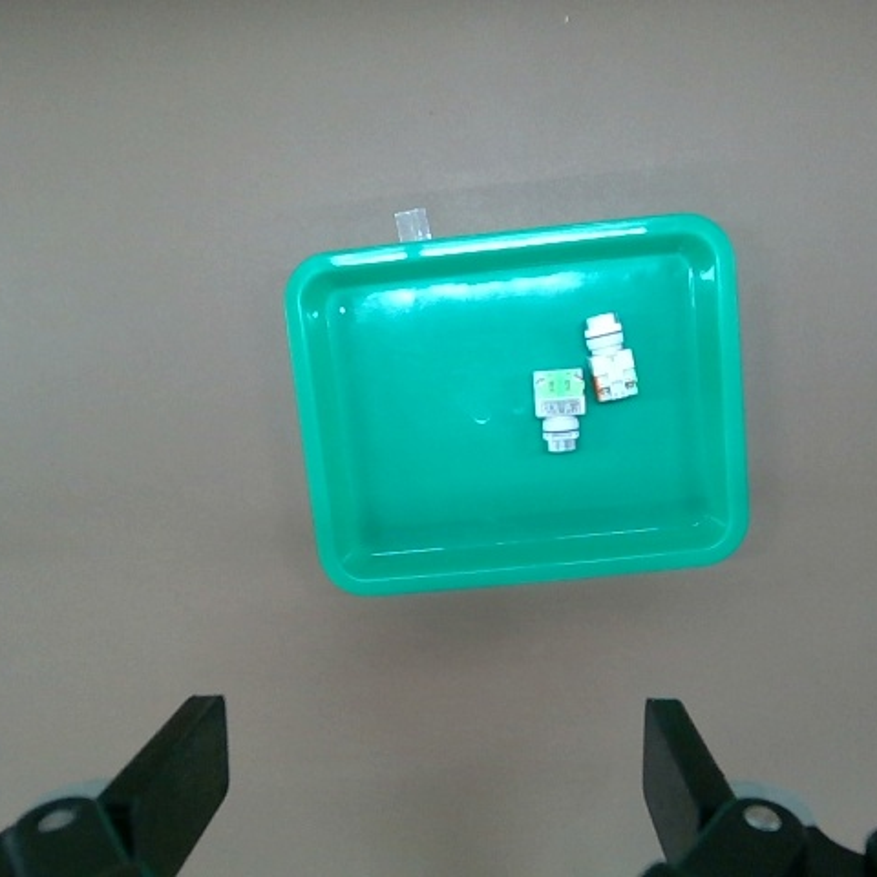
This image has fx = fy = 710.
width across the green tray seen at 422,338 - 0.329 metres
